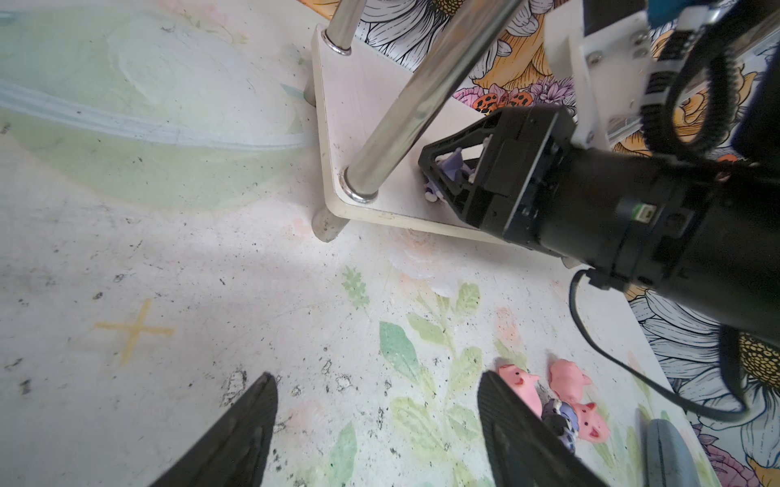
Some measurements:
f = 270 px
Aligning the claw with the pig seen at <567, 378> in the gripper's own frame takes 21 centimeters to the right and 19 centimeters down.
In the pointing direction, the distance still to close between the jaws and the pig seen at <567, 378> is 14 centimeters.
